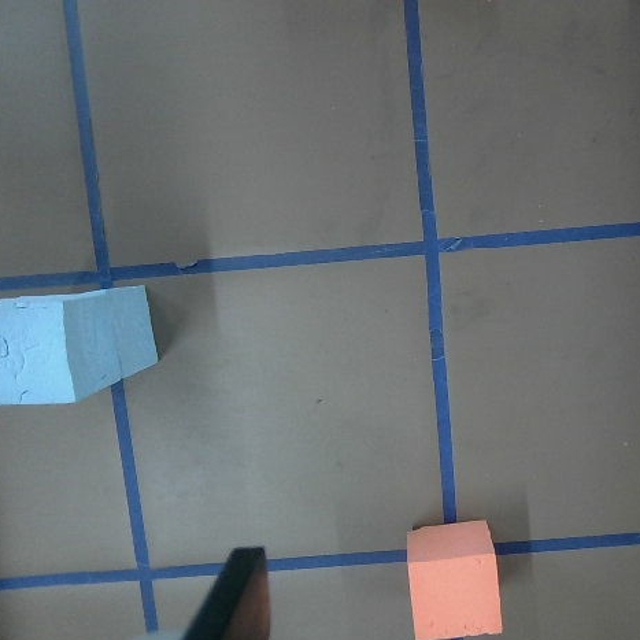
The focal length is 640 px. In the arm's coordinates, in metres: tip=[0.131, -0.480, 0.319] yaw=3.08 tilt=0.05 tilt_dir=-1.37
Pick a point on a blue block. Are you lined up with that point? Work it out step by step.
Blue block: at (55, 348)
Spot straight below the gripper: (432, 378)
Error right in the picture ≈ -0.217 m
Error up in the picture ≈ 0.038 m
Picture right, in the arm's axes = (cos(yaw), sin(yaw)) = (cos(3.08), sin(3.08)) = (-0.998, 0.062)
Picture up, in the arm's axes = (-sin(yaw), cos(yaw)) = (-0.062, -0.998)
Move = error right * picture right + error up * picture up = -0.217 * (-0.998, 0.062) + 0.038 * (-0.062, -0.998) = (0.214, -0.051) m
Goal = tip + move = (0.131, -0.480) + (0.214, -0.051) = (0.345, -0.531) m
Length of the move = sqrt(0.214^2 + (-0.051)^2) = 0.220 m
Lined up (within 0.02 m)? 0.220 >= 0.02, so no
